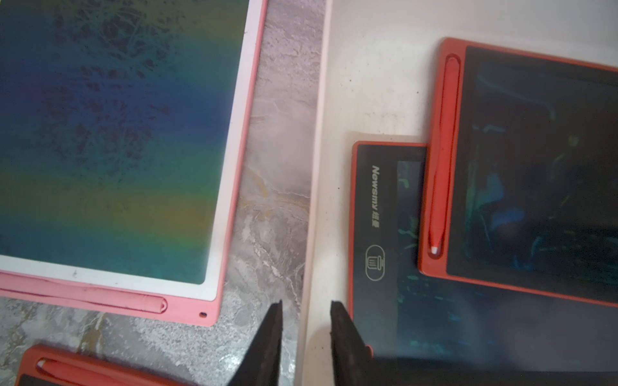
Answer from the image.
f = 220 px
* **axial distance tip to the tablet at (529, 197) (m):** 0.055
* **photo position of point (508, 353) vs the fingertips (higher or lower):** lower
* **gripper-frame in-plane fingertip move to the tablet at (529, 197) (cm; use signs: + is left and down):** -13.7, -2.4
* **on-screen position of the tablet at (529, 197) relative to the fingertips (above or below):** above
